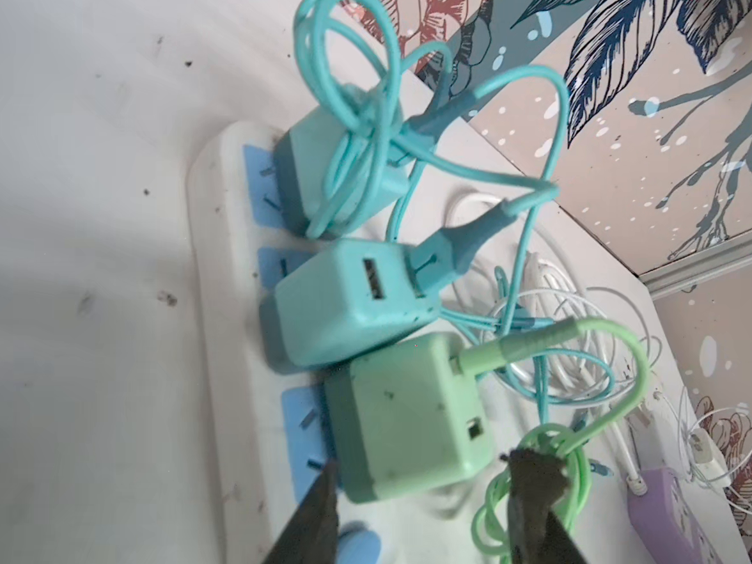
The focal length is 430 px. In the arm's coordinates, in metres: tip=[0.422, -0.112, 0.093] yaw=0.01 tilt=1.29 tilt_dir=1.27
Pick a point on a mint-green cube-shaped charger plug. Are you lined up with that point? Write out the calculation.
Mint-green cube-shaped charger plug: at (407, 417)
Going straight down, the gripper lands at: (247, 533)
Gap right in the picture ≈ 0.016 m
Gap up in the picture ≈ 0.024 m
Picture right, in the arm's axes = (cos(yaw), sin(yaw)) = (cos(0.01), sin(0.01)) = (1.000, 0.010)
Picture up, in the arm's axes = (-sin(yaw), cos(yaw)) = (-0.010, 1.000)
Move = gap right · picture right + gap up · picture up = 0.016 · (1.000, 0.010) + 0.024 · (-0.010, 1.000) = (0.016, 0.024) m
Target = tip + move = (0.422, -0.112) + (0.016, 0.024) = (0.438, -0.088) m
Length of the move = √(0.016² + 0.024²) = 0.029 m
Lined up (within 0.02 m)? 0.029 ≥ 0.02, so no
